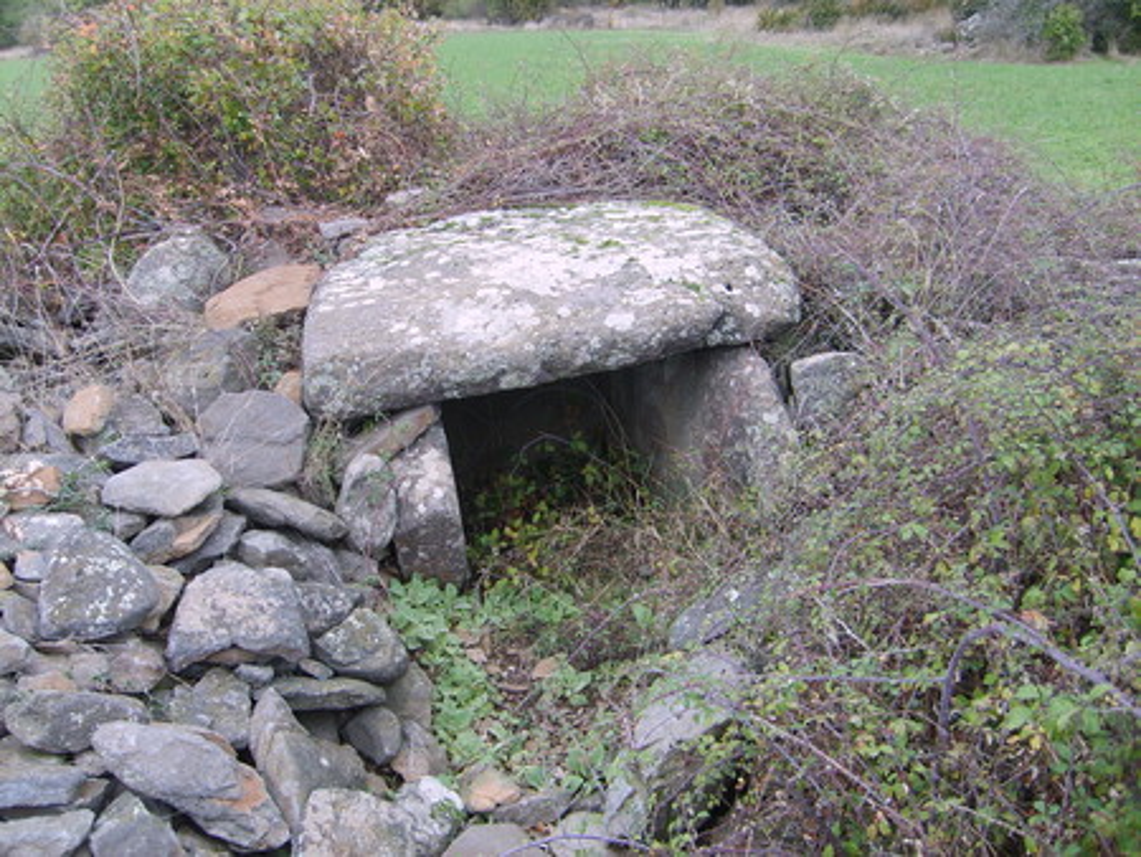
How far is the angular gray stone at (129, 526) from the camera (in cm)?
360.9
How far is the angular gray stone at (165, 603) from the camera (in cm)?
336.9
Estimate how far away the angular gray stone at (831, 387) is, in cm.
442.6
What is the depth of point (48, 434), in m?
4.176
